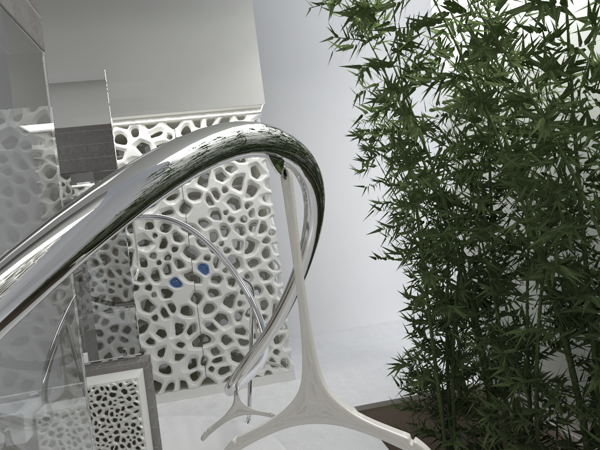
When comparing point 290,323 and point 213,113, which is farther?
point 290,323

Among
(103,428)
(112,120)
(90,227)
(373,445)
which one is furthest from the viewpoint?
(112,120)

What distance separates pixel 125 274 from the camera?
3575mm

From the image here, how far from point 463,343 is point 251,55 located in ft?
11.9

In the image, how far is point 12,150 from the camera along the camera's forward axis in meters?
1.52

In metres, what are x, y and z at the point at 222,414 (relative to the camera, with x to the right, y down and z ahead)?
(-0.77, 1.88, 5.15)

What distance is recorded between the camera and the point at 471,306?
11.7ft

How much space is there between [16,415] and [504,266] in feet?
9.69

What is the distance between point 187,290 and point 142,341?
744 millimetres

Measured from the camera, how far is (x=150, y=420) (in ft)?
11.4

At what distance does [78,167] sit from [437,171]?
7.76 feet

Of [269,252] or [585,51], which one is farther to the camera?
[269,252]

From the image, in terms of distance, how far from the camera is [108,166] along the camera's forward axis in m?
3.57

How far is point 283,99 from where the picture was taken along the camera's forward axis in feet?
27.4

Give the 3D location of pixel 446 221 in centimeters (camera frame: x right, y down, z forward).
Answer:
(102, -3, 362)

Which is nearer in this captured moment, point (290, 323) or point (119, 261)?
point (119, 261)

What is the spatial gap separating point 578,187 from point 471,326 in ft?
4.93

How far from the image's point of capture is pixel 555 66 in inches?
88.5

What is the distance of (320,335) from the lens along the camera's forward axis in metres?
8.19

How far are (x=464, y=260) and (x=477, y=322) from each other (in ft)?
1.54

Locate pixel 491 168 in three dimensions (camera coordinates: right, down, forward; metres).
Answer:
(1.17, -0.35, 3.17)

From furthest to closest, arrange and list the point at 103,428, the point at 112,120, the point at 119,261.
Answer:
the point at 112,120
the point at 119,261
the point at 103,428

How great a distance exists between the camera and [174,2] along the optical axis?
5479 millimetres
